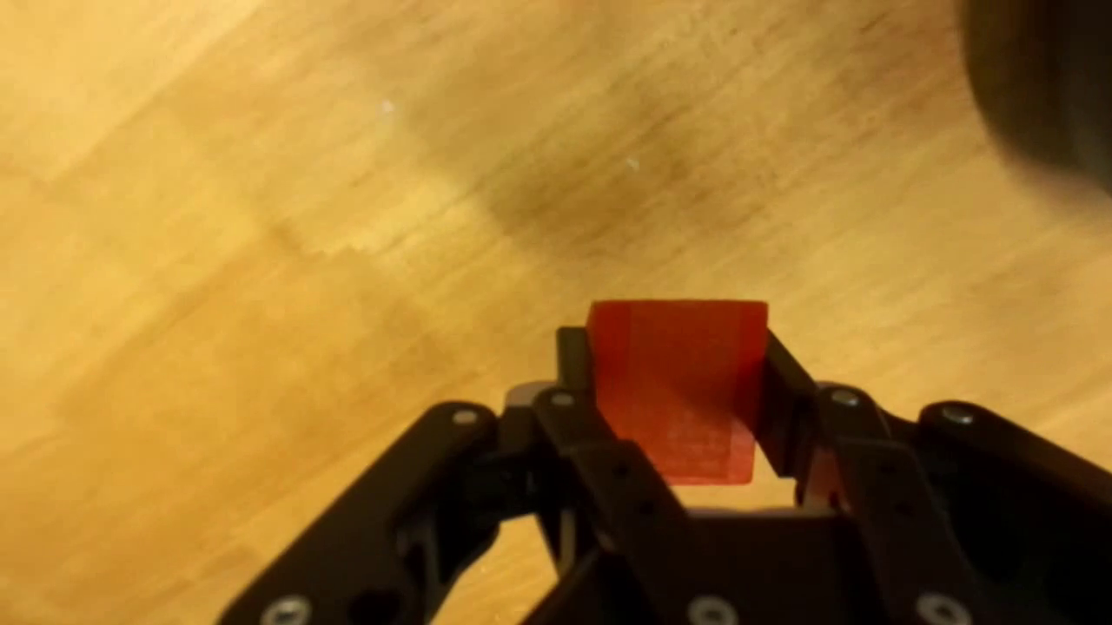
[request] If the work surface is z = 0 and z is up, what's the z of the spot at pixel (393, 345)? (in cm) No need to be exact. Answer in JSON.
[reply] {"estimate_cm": 0}
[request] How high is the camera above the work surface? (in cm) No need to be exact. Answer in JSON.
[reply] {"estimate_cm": 23}
